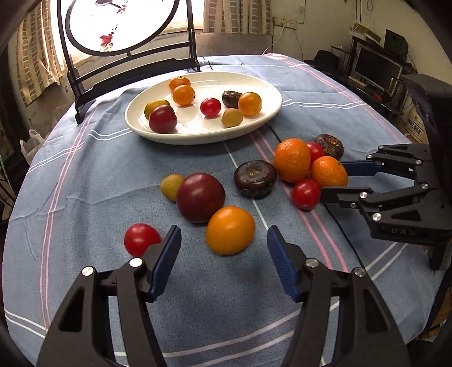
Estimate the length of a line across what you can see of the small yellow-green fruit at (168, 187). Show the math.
True size: about 2.3 cm
Edges: (165, 196), (175, 173)
Size in pixels = sqrt((175 - 165)^2 + (196 - 173)^2) = 25 px
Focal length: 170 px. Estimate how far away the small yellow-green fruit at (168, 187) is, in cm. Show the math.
Distance from the camera = focal length * true size / size in pixels = 170 * 2.3 / 25 = 15.6 cm
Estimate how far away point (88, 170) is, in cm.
18.7
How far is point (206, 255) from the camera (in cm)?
13.3
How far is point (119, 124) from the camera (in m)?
0.270
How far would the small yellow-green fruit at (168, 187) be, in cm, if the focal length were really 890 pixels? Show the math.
Distance from the camera = focal length * true size / size in pixels = 890 * 2.3 / 25 = 81.9 cm
